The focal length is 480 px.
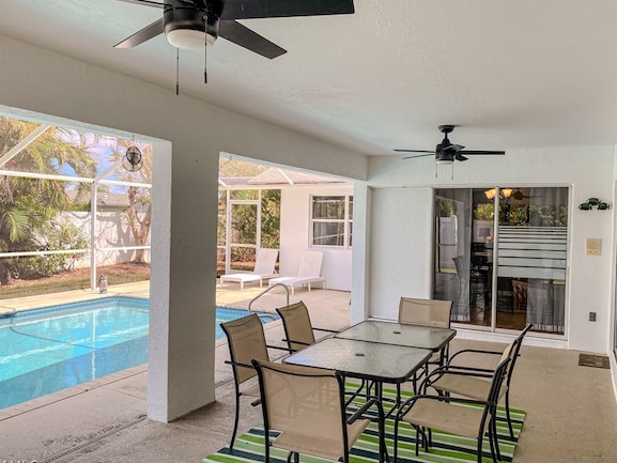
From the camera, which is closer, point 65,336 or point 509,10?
point 509,10

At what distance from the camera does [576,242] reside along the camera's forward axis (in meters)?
6.39

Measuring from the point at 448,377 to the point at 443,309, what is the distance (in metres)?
0.96

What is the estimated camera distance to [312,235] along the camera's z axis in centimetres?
1147

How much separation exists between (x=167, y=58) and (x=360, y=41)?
119cm

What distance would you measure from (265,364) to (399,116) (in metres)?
2.95

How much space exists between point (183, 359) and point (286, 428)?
166 cm

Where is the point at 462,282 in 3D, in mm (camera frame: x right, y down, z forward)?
(2310, 769, 7319)

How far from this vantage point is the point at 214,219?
4.18 metres

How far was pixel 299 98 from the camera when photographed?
3978 mm

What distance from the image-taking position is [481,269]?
718 centimetres

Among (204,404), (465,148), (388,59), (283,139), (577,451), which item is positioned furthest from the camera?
(465,148)

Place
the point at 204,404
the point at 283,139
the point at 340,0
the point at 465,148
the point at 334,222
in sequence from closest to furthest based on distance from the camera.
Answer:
the point at 340,0 → the point at 204,404 → the point at 283,139 → the point at 465,148 → the point at 334,222

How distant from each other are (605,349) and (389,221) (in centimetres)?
332

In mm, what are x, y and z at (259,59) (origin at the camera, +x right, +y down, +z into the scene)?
(-305, -1068, 2980)

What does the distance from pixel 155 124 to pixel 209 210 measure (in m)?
0.87

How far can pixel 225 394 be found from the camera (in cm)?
443

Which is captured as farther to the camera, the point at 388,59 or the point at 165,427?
the point at 165,427

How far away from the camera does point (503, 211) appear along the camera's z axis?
7019 millimetres

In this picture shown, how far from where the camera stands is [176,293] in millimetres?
3848

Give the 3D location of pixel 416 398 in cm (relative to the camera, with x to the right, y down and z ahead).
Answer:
(65, 100, 294)

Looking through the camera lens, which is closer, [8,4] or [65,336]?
[8,4]

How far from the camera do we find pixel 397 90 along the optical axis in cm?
369
